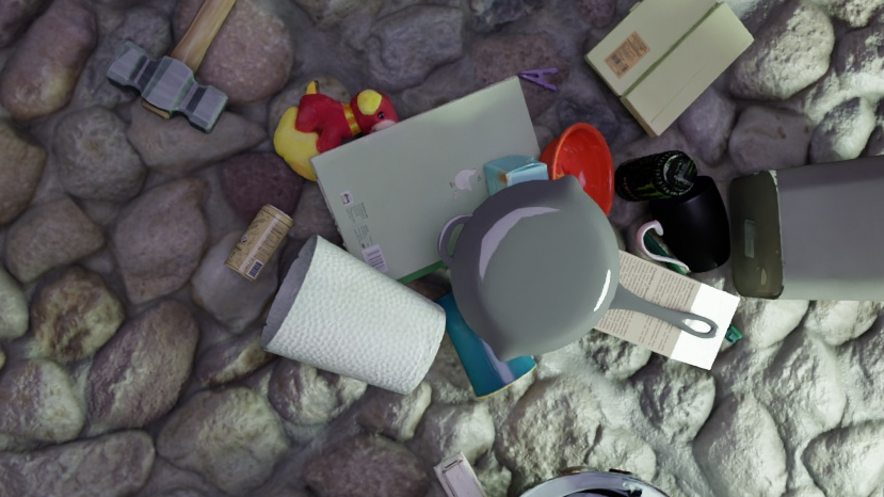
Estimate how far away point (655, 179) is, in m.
1.118
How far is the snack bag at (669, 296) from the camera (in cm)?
116.6
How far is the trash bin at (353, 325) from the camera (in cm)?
104.9
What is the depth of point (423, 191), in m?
1.103
